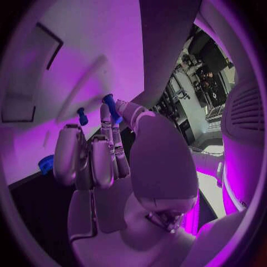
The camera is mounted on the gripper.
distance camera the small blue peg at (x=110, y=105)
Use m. Roughly 0.116 meters
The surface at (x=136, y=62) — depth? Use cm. Roughly 9.8 centimeters
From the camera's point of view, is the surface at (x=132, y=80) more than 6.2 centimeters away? Yes
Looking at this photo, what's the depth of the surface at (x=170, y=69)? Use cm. Roughly 18.4 centimeters
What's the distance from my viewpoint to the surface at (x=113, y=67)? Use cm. Roughly 8.2 centimeters
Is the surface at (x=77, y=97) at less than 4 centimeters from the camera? No
